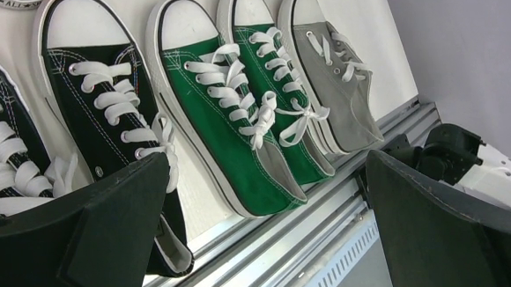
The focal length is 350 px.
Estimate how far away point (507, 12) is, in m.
0.69
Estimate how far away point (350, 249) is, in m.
0.51
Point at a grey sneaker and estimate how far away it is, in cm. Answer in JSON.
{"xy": [336, 77], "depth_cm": 48.4}
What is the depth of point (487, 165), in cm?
49.5
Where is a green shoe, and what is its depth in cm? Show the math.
Location: (199, 79)
Endpoints: (157, 5), (289, 209)
Apparent span = √((289 − 157)² + (209 − 5)²) = 243 px
Physical span ≈ 24.7 cm
Distance from the camera = focal length × physical span / apparent span = 350 × 24.7 / 243 = 35.6 cm
